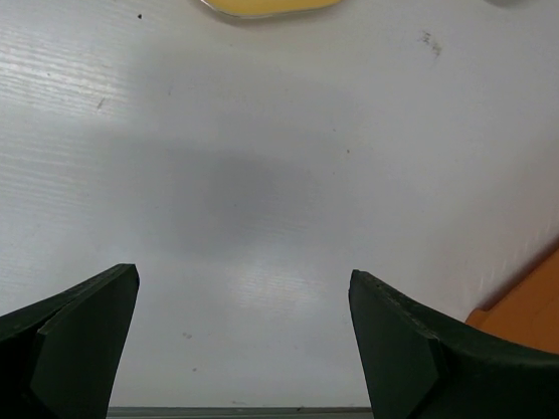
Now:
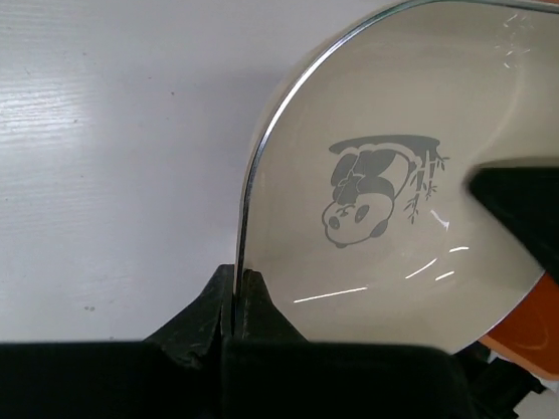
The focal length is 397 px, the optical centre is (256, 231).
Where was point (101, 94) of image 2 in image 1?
[285, 132]
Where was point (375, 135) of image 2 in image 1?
out of view
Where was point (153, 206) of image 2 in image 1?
[287, 253]
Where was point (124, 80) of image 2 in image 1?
[311, 125]
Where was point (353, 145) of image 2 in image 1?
out of view
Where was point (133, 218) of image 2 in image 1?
[264, 259]
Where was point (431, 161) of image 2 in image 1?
out of view
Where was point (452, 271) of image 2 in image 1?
out of view
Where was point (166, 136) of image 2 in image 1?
[326, 189]
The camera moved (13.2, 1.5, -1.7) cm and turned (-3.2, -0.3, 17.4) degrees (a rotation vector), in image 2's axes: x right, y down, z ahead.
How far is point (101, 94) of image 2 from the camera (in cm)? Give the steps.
Match in image 1: (285, 132)
Lens distortion: small
Without the rotation = (285, 132) rotated by (3.2, 0.3, -17.4) degrees = (253, 104)
Disparity in x = 253 - 101 = 152 px
Pixels from centre = 253 - 256 = -3 px
Depth = (focal length · move right - pixels from centre · move ahead) / disparity = (397 · 13.2 - (-3) · (-1.7)) / 152 = (5240.4 - 5.1) / 152 = 5235.3 / 152 = 34.4 cm
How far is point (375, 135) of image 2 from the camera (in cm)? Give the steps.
Match in image 1: out of view, so can't triangulate
Estimated depth ≈ 15.2 cm
